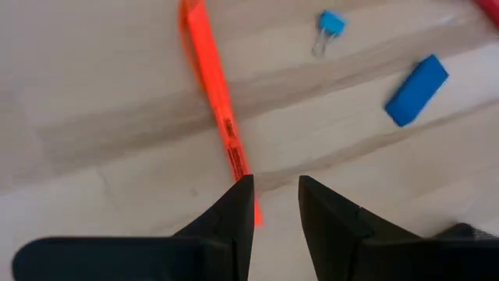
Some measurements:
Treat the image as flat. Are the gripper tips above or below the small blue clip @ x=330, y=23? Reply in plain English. The gripper tips appear below the small blue clip @ x=330, y=23 in the image.
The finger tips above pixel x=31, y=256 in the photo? Yes.
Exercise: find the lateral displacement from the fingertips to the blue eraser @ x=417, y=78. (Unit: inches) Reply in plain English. Close to 4 inches right.
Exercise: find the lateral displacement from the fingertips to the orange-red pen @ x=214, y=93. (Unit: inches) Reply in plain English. Close to 1 inch left.
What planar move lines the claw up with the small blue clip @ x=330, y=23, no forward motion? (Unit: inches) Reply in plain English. Move 1 inch right and 3 inches up.
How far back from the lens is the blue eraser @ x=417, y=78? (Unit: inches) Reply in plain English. It's roughly 7 inches from the lens.
